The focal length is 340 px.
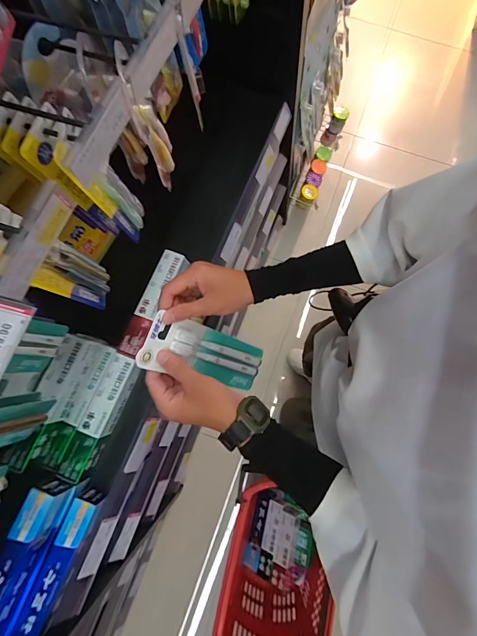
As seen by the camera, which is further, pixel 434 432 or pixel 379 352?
pixel 379 352

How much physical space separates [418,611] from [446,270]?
268mm

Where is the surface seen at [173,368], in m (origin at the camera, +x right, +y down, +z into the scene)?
(-0.072, 0.053, 0.435)

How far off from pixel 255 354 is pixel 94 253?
42.3 centimetres

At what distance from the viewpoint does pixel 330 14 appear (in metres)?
0.728

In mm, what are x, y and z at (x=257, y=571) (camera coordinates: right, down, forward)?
(84, 811, 1271)

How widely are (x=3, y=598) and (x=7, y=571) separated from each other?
4.1cm

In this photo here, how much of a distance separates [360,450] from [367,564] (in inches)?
4.18

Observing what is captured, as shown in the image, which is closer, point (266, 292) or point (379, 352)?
point (379, 352)

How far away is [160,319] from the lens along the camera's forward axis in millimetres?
428

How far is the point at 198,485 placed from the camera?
1.958 metres

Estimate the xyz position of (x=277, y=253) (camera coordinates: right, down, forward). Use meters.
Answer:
(0.260, -0.421, 2.102)

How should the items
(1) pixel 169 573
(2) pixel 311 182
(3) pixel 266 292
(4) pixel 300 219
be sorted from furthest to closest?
(4) pixel 300 219 > (1) pixel 169 573 > (2) pixel 311 182 > (3) pixel 266 292

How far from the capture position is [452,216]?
1.067 feet

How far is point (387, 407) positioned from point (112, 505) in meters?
0.617

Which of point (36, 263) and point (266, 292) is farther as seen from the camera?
point (266, 292)

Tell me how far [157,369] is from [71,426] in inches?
14.60

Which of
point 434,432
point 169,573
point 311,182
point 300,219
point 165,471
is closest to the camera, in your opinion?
point 434,432

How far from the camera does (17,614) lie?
0.675m

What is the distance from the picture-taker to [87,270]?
1.581ft

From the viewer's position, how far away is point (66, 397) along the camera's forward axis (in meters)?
0.686

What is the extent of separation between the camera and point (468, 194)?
30.5 centimetres

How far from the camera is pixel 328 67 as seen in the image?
39.74 inches
